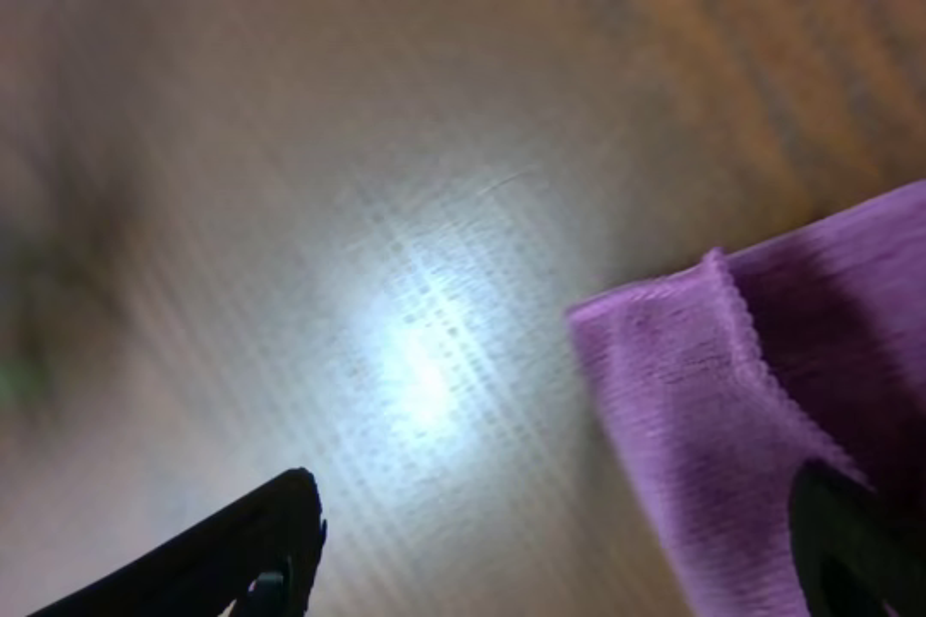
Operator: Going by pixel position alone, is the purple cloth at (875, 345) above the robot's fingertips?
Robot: Yes
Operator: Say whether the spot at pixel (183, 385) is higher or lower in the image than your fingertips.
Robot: Higher
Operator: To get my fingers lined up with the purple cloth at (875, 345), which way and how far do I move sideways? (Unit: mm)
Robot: Right 70mm
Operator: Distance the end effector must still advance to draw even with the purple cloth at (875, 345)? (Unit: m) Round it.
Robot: 0.03m
